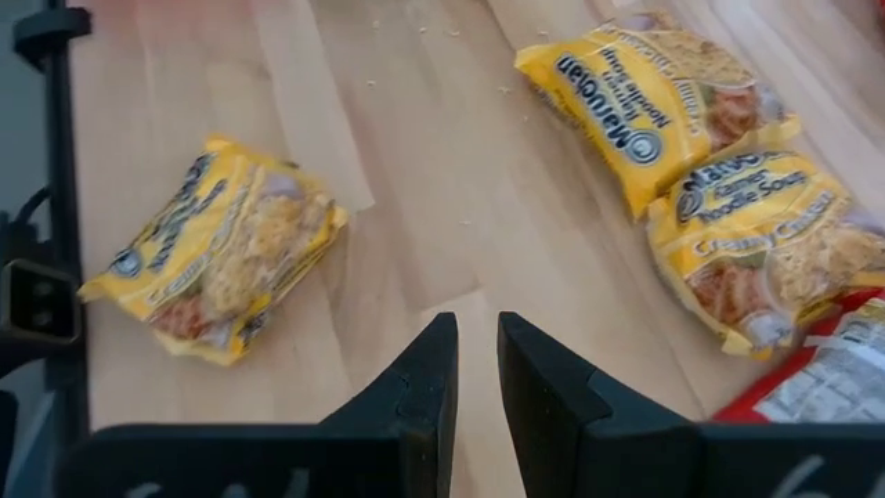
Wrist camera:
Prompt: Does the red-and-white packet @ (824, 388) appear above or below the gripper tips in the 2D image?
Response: below

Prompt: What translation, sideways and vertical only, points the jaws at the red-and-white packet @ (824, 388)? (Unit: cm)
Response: right by 18.3 centimeters, down by 8.7 centimeters

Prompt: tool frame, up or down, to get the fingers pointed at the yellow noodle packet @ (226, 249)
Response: down

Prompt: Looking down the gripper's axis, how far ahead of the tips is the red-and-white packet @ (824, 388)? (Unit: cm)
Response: 9.1 centimeters

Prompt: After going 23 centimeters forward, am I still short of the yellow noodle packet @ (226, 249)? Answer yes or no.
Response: no

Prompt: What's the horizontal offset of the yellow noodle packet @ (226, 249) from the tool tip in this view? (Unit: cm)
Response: left by 13.1 centimeters

